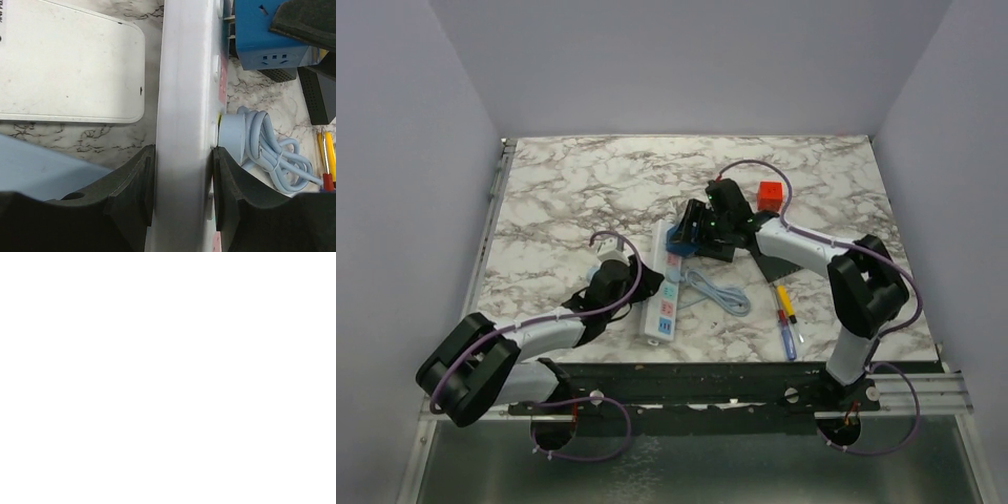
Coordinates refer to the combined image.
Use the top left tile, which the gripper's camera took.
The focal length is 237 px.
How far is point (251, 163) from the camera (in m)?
0.250
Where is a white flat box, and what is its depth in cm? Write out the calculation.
Position in the image: (67, 60)
Endpoints: (70, 122), (72, 8)
Span in pixels = √((72 - 70)² + (122 - 8)²) = 114 px
Actual span ≈ 6.7 cm
Depth = focal length × actual span / span in pixels = 237 × 6.7 / 114 = 13.9 cm
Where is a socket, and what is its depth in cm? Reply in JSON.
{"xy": [183, 96], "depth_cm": 12.9}
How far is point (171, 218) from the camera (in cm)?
13.0
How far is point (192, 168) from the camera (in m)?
0.128
